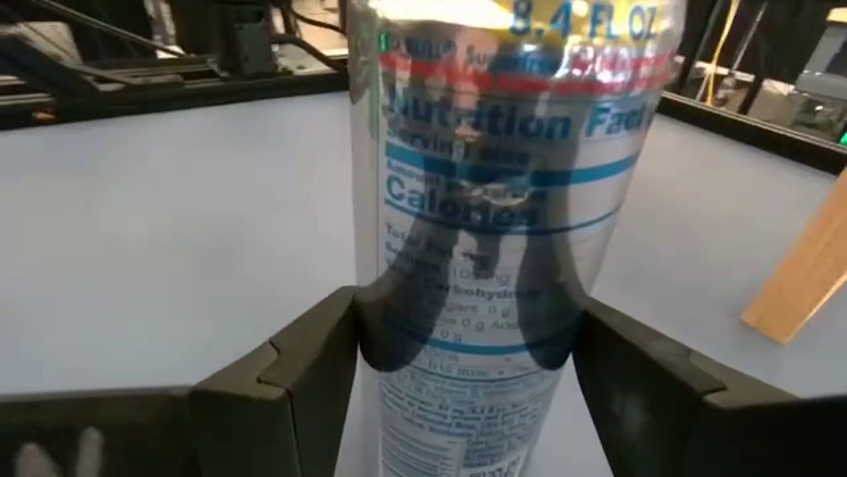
Give me the fingertip distance to the can at (507, 88). (in m) Format: JSON

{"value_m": 0.063}

How far forward is the wooden leg at (810, 276), measured from the fingertips along where the gripper points? (in m) Format: JSON

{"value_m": 0.067}

Should the hand be moved left or right to match up with the wooden leg at (810, 276)? Format: JSON

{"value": "right"}

